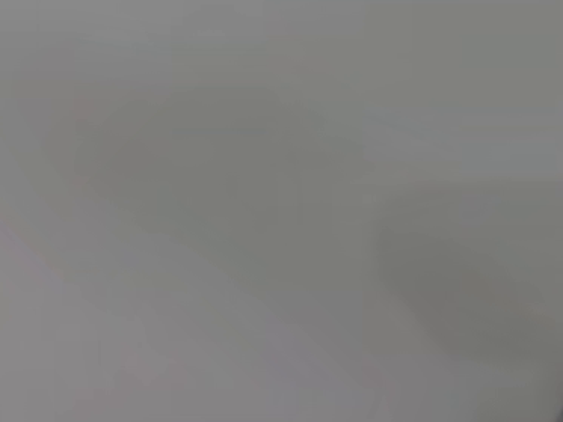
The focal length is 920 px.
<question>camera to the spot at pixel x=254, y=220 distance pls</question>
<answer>approximately 11.8 inches</answer>
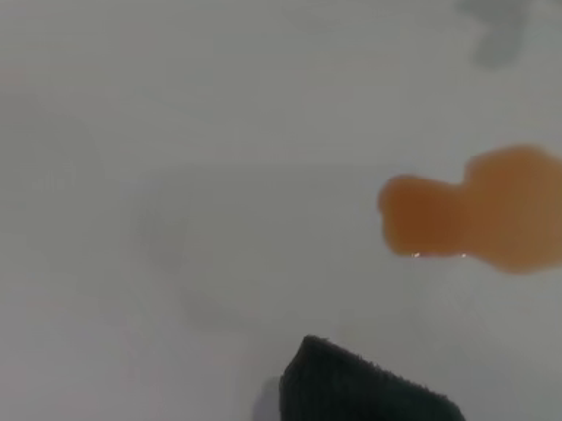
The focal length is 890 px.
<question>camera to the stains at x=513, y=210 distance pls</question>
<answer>approximately 11.9 inches</answer>
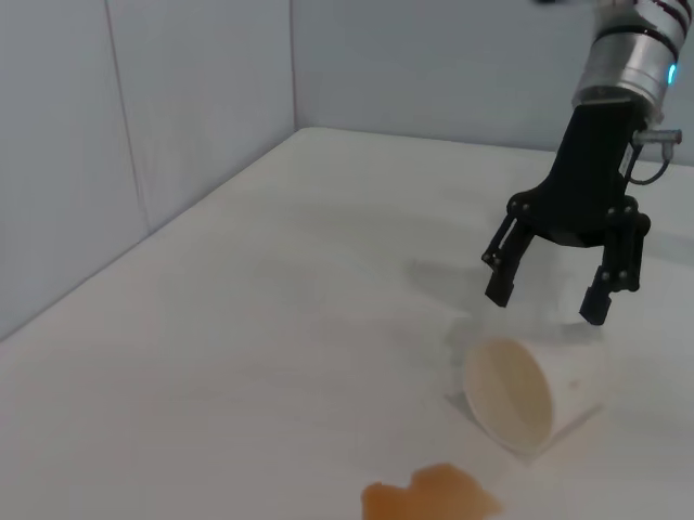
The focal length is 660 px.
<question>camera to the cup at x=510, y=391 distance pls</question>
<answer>approximately 16.8 inches</answer>
